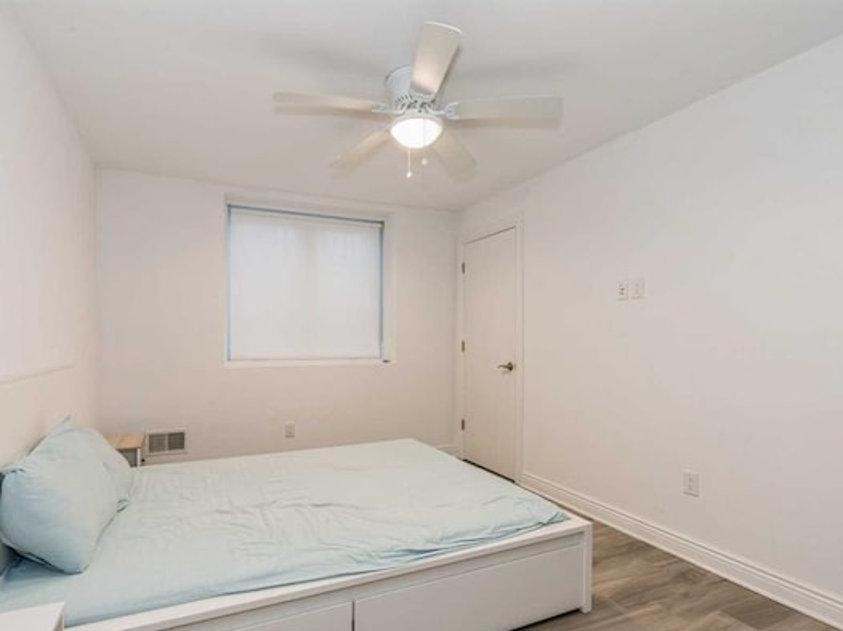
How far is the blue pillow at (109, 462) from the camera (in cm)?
205.3
